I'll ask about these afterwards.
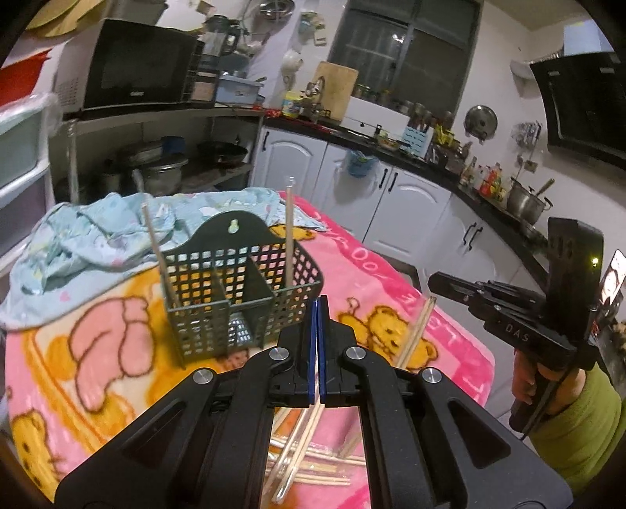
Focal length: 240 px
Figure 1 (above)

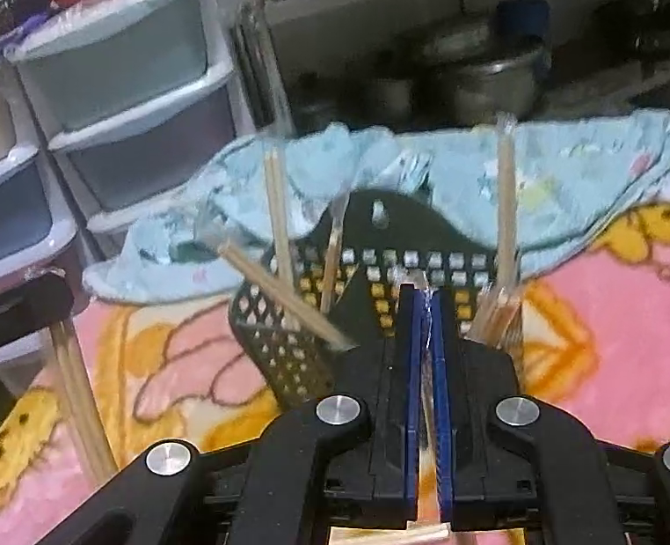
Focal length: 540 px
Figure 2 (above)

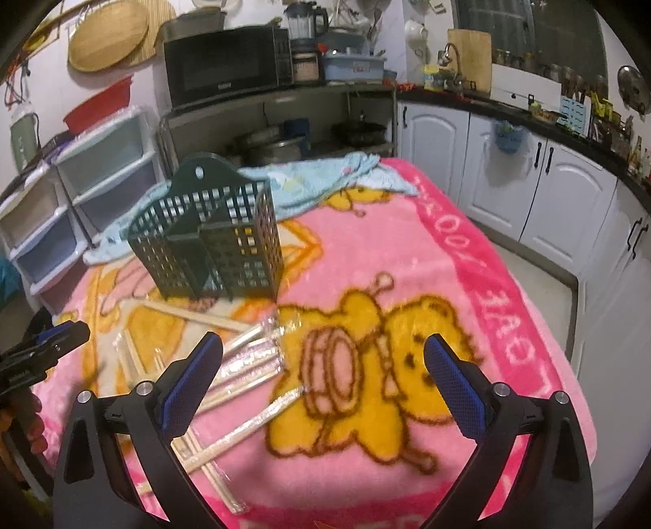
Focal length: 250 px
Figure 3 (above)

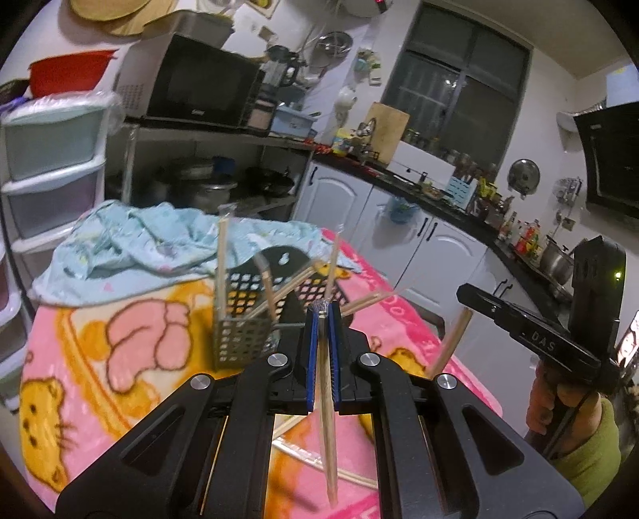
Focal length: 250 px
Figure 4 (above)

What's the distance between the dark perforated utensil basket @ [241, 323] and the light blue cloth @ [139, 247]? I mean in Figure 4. Approximately 1.0 feet.
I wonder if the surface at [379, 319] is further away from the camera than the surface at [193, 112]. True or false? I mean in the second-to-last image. False.
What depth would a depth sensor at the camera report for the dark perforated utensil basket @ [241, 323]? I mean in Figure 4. About 0.8 feet.
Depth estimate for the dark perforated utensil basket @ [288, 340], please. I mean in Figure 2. Depth: 1.1 feet.
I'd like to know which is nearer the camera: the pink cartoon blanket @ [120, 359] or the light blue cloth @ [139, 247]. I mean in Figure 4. The pink cartoon blanket.
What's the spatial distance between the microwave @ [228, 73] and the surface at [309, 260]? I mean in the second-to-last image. roughly 2.4 feet
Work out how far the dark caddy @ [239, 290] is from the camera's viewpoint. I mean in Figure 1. Estimated at 1.0 feet.
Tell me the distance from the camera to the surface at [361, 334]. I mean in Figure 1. 1.2 feet from the camera.
